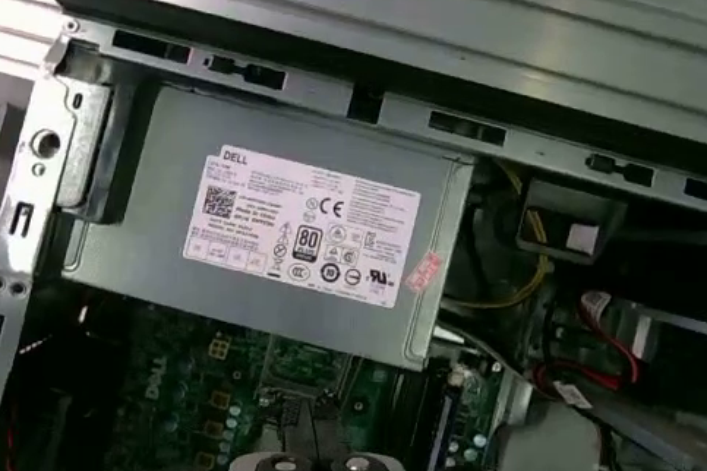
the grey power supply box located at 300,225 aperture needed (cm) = 8.0
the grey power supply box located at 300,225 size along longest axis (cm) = 11.9
